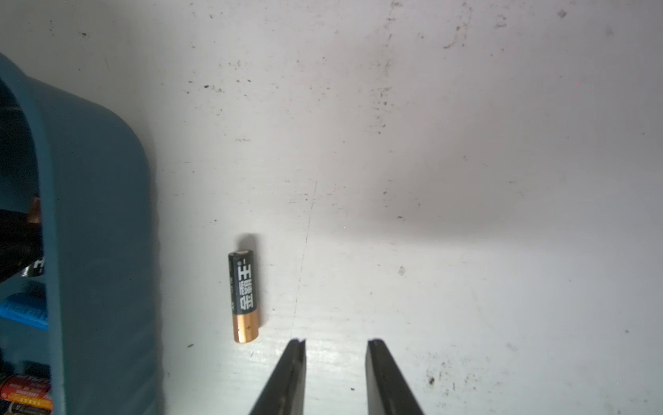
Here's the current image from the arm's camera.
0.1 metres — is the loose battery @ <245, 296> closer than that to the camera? nope
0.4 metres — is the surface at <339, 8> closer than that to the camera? yep
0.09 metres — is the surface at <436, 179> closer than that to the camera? nope
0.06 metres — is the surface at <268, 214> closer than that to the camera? nope
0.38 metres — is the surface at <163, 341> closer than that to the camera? yep
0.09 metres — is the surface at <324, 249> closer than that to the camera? nope
